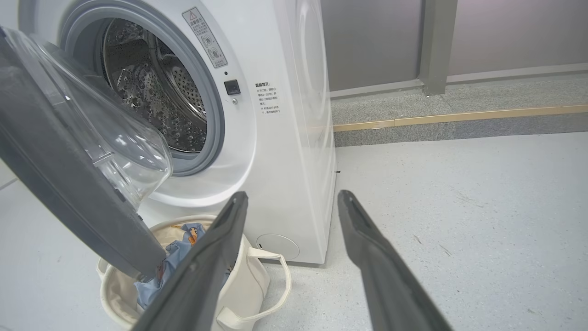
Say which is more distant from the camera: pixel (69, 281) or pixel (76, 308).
Pixel (69, 281).
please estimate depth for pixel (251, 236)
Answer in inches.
~22.9 inches.
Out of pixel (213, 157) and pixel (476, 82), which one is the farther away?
Pixel (476, 82).
